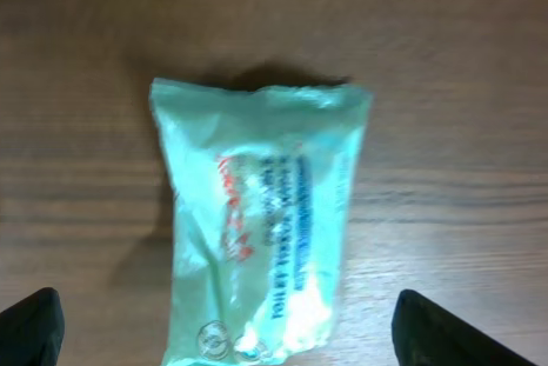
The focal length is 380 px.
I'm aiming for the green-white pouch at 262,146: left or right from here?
Right.
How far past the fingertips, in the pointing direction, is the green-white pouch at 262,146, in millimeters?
About 51 mm.
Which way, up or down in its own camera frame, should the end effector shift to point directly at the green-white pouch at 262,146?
Up.
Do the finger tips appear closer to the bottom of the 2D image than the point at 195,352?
No.
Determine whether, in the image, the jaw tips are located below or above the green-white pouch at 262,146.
Below.
